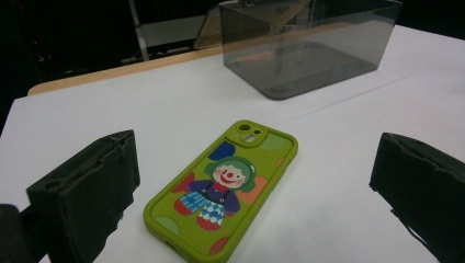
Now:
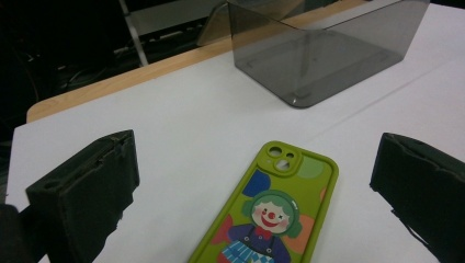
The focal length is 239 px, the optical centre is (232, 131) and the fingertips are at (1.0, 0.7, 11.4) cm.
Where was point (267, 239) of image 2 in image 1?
[222, 191]
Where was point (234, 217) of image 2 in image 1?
[196, 174]
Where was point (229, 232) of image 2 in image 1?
[189, 185]
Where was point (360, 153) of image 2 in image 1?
[322, 137]
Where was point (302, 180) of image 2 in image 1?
[263, 151]
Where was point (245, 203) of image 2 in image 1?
[208, 164]
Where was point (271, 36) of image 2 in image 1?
[258, 42]
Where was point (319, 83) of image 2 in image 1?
[296, 81]
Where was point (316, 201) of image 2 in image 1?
[272, 167]
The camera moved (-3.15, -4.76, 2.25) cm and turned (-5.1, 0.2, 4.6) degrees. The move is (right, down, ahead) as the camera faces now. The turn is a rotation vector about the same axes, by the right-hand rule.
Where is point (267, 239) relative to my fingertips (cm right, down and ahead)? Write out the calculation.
Match in image 1: (222, 191)
Lens distortion: small
With the camera's turn undone = (222, 191) rotated by (5.1, -0.2, -4.6) degrees = (225, 169)
Shift in y = 169 - 239 = -70 px
Pixels from centre = 169 - 131 = 38 px
Depth = (focal length * move down - pixels from centre * move ahead) / shift = (239 * (-4.76) - 38 * 2.25) / (-70) = (-1137.64 - 85.5) / (-70) = -1223.14 / (-70) = 17.5 cm
Right of the camera = (x - centre x) * depth / focal length = (267 - 232) * 17.5 / 239 = 2.6 cm
Down from the camera = (y - centre y) * depth / focal length = (239 - 131) * 17.5 / 239 = 7.9 cm
Offset = (right, down, depth) - fingertips = (2.6, 7.9, 17.5) - (1.0, 0.7, 11.4) = (1.6, 7.2, 6.1) cm
Between the fingers? no
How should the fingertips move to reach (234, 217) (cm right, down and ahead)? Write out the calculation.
Match in image 1: (196, 174)
Lens distortion: small
With the camera's turn undone = (196, 174) rotated by (5.1, -0.2, -4.6) degrees = (198, 155)
Shift in y = 155 - 217 = -62 px
Pixels from centre = 155 - 131 = 24 px
Depth = (focal length * move down - pixels from centre * move ahead) / shift = (239 * (-4.76) - 24 * 2.25) / (-62) = (-1137.64 - 54) / (-62) = -1191.64 / (-62) = 19.2 cm
Right of the camera = (x - centre x) * depth / focal length = (234 - 232) * 19.2 / 239 = 0.2 cm
Down from the camera = (y - centre y) * depth / focal length = (217 - 131) * 19.2 / 239 = 6.9 cm
Offset = (right, down, depth) - fingertips = (0.2, 6.9, 19.2) - (1.0, 0.7, 11.4) = (-0.8, 6.2, 7.8) cm
Between the fingers? no
